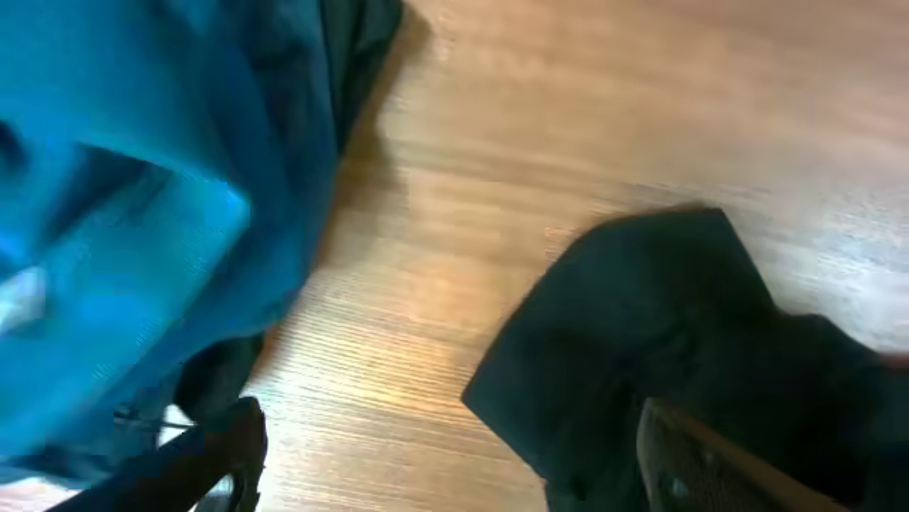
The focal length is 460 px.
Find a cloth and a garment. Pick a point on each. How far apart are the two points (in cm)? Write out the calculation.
Cloth: pixel (178, 113), depth ~ 13.6 cm
Garment: pixel (648, 319), depth ~ 25.6 cm
Difference in the image plane ~ 20.5 cm
Depth difference = 25.6 - 13.6 = 12.0 cm
Distance = sqrt(difference in the image plane**2 + depth difference**2) = sqrt(20.5**2 + 12.0**2) = 23.8 cm
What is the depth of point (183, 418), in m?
0.226
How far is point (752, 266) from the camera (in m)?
0.259
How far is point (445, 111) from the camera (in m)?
0.243
